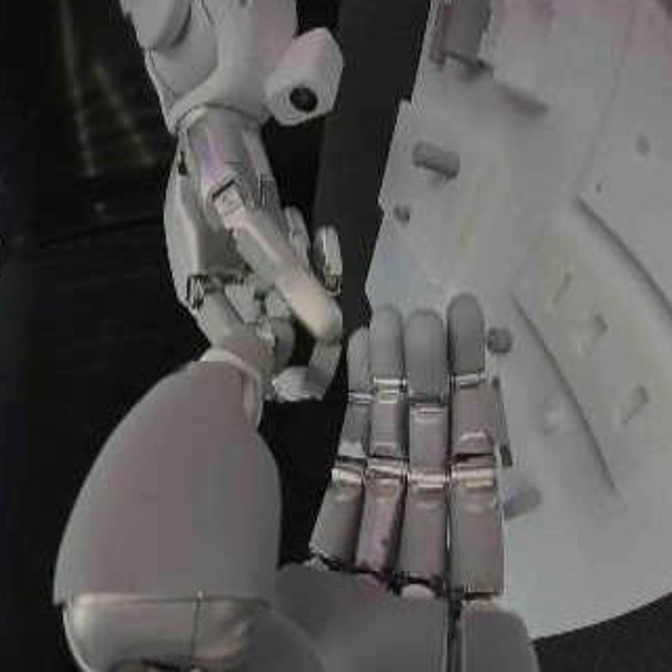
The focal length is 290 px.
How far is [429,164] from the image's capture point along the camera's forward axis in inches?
8.29

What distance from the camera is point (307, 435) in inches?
29.03

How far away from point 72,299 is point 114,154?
62.8 centimetres

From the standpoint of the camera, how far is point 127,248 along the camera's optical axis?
1145 millimetres

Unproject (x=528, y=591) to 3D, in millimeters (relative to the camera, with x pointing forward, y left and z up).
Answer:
(145, -145, -135)

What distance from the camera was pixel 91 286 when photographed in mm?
954

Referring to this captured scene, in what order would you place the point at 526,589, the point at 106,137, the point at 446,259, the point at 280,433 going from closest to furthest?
the point at 526,589
the point at 446,259
the point at 280,433
the point at 106,137

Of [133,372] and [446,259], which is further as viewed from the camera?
[133,372]

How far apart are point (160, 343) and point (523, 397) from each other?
985mm

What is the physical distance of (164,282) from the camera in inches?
40.74

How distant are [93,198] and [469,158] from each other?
5.653 feet

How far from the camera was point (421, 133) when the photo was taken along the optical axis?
0.261 meters

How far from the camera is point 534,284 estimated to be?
0.532 feet

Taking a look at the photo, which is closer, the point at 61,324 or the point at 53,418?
the point at 53,418

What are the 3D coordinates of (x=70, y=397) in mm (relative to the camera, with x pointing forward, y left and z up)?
(641, 837, -119)

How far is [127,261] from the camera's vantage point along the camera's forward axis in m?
1.088

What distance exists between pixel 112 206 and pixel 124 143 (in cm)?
30.8

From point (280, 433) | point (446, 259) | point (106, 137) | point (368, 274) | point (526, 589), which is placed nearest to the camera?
point (526, 589)

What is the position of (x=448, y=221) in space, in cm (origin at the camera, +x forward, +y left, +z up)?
(23.6, -9.7, 8.1)

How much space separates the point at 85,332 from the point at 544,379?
1.244 m

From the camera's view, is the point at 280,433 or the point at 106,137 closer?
the point at 280,433

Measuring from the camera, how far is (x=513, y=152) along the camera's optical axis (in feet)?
0.561

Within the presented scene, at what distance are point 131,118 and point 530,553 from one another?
1675mm
